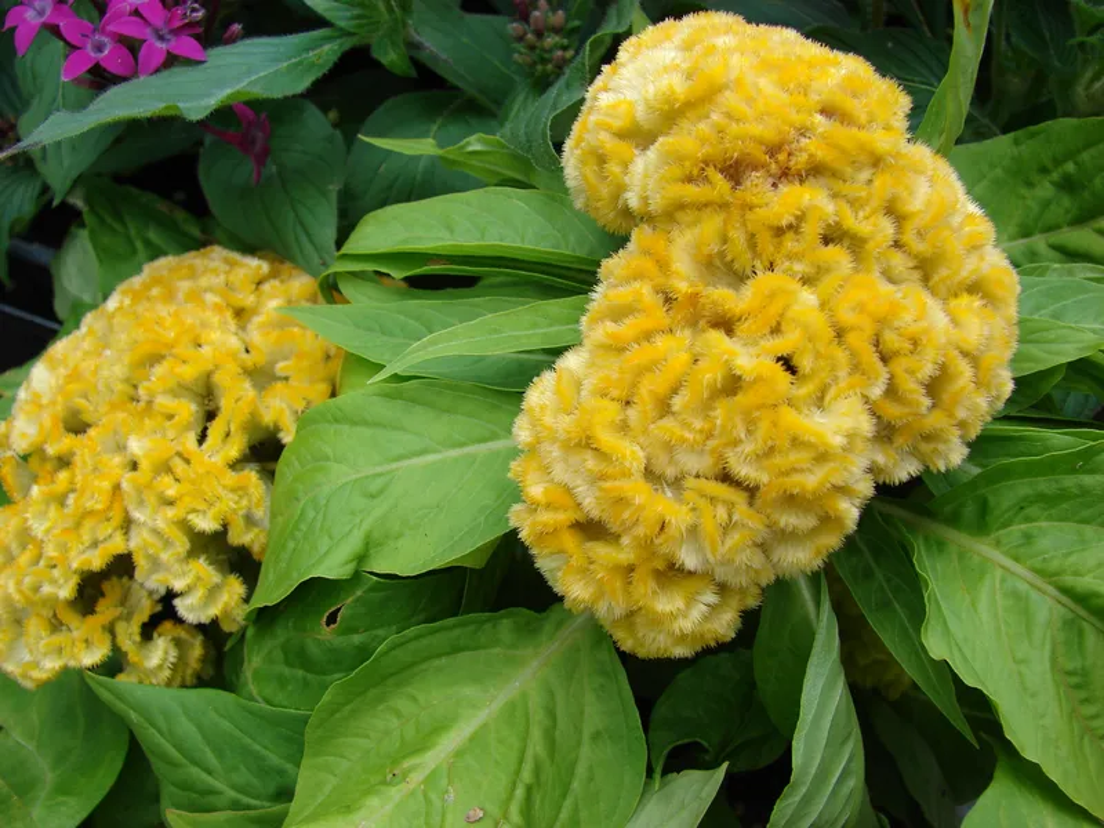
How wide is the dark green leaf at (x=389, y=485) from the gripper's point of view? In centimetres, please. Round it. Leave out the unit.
4
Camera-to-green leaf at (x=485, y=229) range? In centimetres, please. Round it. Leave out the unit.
25
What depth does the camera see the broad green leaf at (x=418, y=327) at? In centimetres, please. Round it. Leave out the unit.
24
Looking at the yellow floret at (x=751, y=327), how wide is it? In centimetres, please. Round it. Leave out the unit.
7
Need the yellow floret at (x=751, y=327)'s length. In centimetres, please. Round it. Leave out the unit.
10
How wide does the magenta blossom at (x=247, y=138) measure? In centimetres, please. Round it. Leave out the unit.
1
